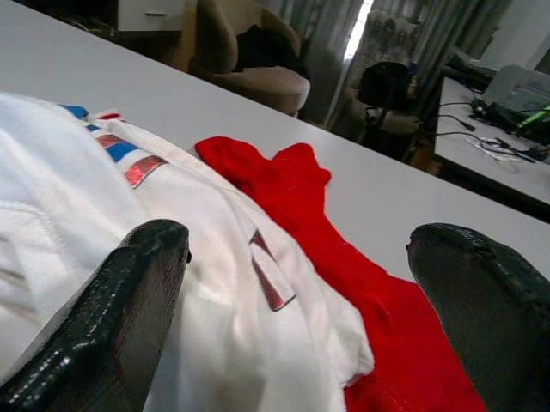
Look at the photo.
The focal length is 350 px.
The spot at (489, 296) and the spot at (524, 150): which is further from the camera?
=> the spot at (524, 150)
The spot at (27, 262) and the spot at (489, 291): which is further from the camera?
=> the spot at (27, 262)
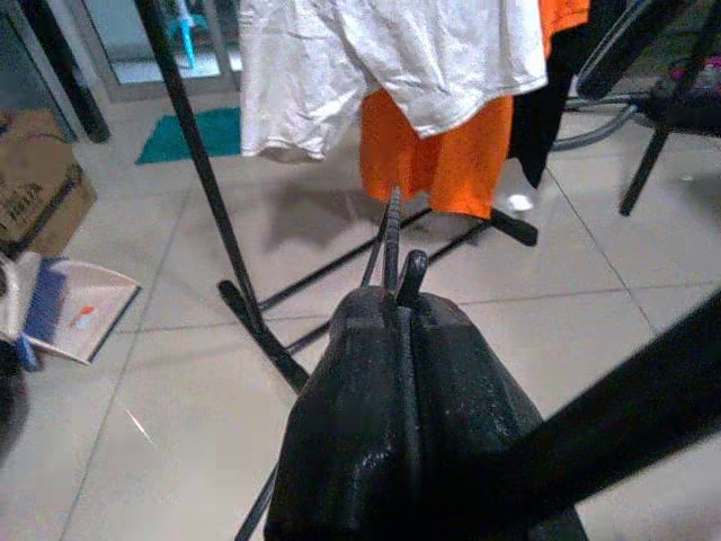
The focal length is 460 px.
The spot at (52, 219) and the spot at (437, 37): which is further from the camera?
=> the spot at (52, 219)
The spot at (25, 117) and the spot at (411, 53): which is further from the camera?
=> the spot at (25, 117)
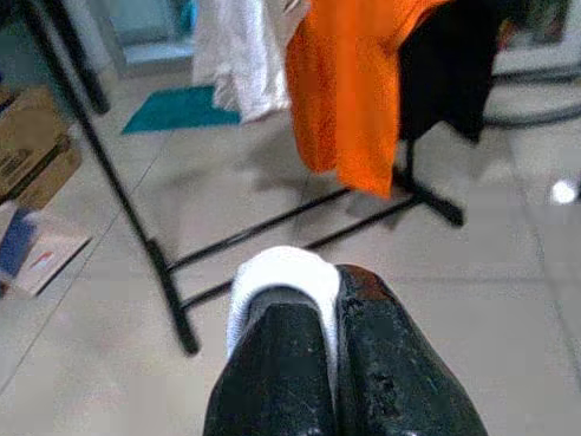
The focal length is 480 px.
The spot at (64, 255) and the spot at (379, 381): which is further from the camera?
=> the spot at (64, 255)
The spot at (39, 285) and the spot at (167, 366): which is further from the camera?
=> the spot at (39, 285)
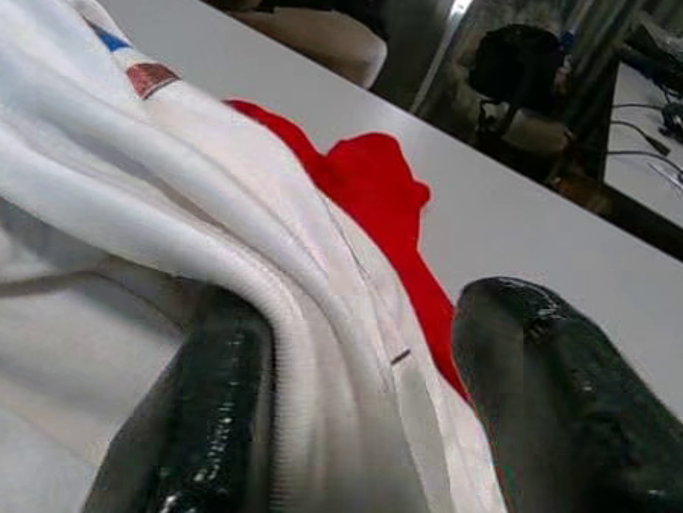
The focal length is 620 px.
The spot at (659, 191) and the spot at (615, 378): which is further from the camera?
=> the spot at (659, 191)
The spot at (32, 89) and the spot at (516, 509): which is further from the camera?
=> the spot at (32, 89)
